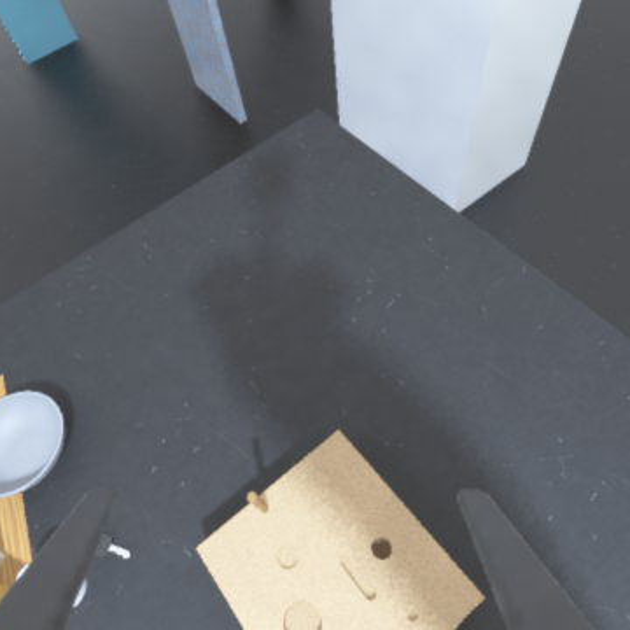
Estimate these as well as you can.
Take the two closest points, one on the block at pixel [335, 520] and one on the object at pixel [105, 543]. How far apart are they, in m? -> 0.080 m
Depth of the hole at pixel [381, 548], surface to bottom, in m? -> 0.023 m
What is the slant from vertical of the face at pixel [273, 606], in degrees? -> 90 degrees
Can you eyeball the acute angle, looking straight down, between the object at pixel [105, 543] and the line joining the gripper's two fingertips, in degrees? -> 18 degrees
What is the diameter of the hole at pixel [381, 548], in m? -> 0.018 m
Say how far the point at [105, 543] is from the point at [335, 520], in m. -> 0.237 m
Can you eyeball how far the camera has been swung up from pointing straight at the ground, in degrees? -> 31 degrees
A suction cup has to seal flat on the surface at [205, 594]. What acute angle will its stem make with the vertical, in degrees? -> 0 degrees
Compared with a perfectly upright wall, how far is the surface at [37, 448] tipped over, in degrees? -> 90 degrees
